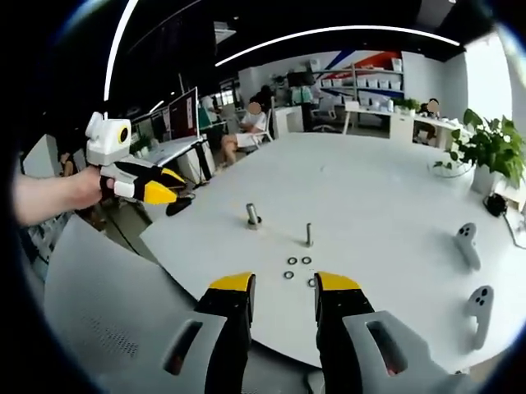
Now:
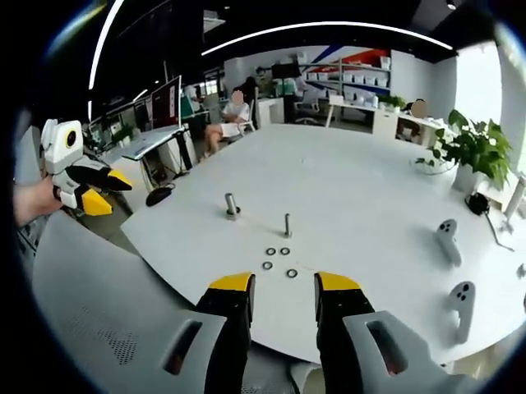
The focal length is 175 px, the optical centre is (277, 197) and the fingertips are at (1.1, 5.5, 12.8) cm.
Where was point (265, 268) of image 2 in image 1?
[286, 277]
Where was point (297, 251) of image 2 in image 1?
[319, 260]
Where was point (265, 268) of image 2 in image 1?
[287, 278]
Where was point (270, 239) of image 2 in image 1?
[292, 248]
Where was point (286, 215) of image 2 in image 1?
[308, 224]
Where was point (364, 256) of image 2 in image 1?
[383, 263]
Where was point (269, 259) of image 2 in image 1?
[291, 269]
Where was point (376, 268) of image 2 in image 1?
[394, 275]
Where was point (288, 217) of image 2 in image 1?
[309, 226]
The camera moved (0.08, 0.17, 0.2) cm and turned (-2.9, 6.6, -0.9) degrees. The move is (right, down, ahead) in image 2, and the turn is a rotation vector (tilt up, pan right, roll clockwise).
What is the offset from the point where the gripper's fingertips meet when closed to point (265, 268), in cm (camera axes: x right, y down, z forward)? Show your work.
Match in image 1: (286, 277)
Lens distortion: small
Without the rotation = (286, 277) rotated by (2.9, -6.6, 0.9) degrees = (265, 267)
Shift in y = 267 − 268 = -1 px, too small to triangulate
Estimated depth ≈ 29.2 cm
Right of the camera ≈ -2.2 cm
Down from the camera ≈ 12.6 cm
Offset = (right, down, depth) − fingertips = (-2.2, 12.6, 29.2) − (1.1, 5.5, 12.8) = (-3.3, 7.1, 16.4) cm
Is that point where the fingertips would close? no
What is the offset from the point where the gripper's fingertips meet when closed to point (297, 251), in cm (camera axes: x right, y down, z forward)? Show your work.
Match in image 1: (319, 260)
Lens distortion: small
Without the rotation = (319, 260) rotated by (2.9, -6.6, 0.9) degrees = (297, 249)
Shift in y = 249 − 251 = -2 px, too small to triangulate
Estimated depth ≈ 31.7 cm
Right of the camera ≈ 3.8 cm
Down from the camera ≈ 10.1 cm
Offset = (right, down, depth) − fingertips = (3.8, 10.1, 31.7) − (1.1, 5.5, 12.8) = (2.7, 4.6, 18.9) cm
Is that point where the fingertips would close? no
